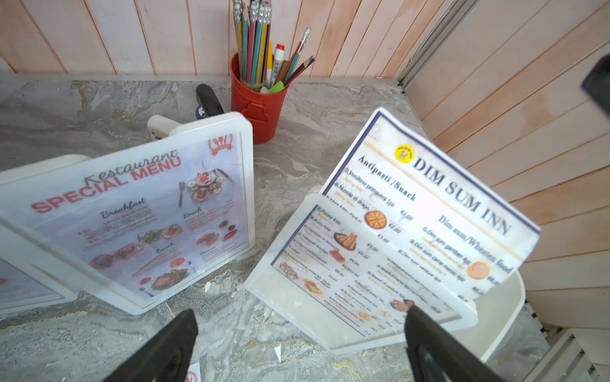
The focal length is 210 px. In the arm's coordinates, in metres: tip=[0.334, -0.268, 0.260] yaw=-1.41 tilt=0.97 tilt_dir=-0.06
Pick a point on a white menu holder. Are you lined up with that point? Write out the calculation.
White menu holder: pixel (128, 222)
Spot straight below the gripper: (248, 313)
Error right in the image: about -0.113 m
Error up in the image: about 0.060 m
Image right, in the arm's axes = (cos(yaw), sin(yaw)) = (cos(-1.41), sin(-1.41)) = (0.160, -0.987)
Image up, in the arm's axes = (-sin(yaw), cos(yaw)) = (0.987, 0.160)
Move = error right * image right + error up * image up = -0.113 * (0.160, -0.987) + 0.060 * (0.987, 0.160) = (0.041, 0.121) m
Target = tip + move = (0.334, -0.268) + (0.041, 0.121) = (0.375, -0.147) m
Length of the move = sqrt(0.041^2 + 0.121^2) = 0.128 m
Lined up (within 0.02 m)? 0.128 >= 0.02, so no
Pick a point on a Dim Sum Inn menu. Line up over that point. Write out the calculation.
Dim Sum Inn menu: pixel (397, 185)
Spot straight below the gripper: (248, 313)
Error right in the image: about 0.070 m
Error up in the image: about 0.073 m
Image right, in the arm's axes = (cos(yaw), sin(yaw)) = (cos(-1.41), sin(-1.41)) = (0.160, -0.987)
Image up, in the arm's axes = (-sin(yaw), cos(yaw)) = (0.987, 0.160)
Move = error right * image right + error up * image up = 0.070 * (0.160, -0.987) + 0.073 * (0.987, 0.160) = (0.083, -0.057) m
Target = tip + move = (0.334, -0.268) + (0.083, -0.057) = (0.417, -0.325) m
Length of the move = sqrt(0.083^2 + (-0.057)^2) = 0.101 m
Lined up before the move (within 0.02 m)? 0.101 >= 0.02, so no
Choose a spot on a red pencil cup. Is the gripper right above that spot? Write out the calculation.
Red pencil cup: pixel (259, 106)
Spot straight below the gripper: (248, 313)
Error right in the image: about -0.021 m, after correcting for the viewing angle (in raw pixels, the point is right of the landing spot)
Error up in the image: about 0.267 m
Image right, in the arm's axes = (cos(yaw), sin(yaw)) = (cos(-1.41), sin(-1.41)) = (0.160, -0.987)
Image up, in the arm's axes = (-sin(yaw), cos(yaw)) = (0.987, 0.160)
Move = error right * image right + error up * image up = -0.021 * (0.160, -0.987) + 0.267 * (0.987, 0.160) = (0.260, 0.063) m
Target = tip + move = (0.334, -0.268) + (0.260, 0.063) = (0.594, -0.205) m
Length of the move = sqrt(0.260^2 + 0.063^2) = 0.268 m
Lined up (within 0.02 m)? 0.268 >= 0.02, so no
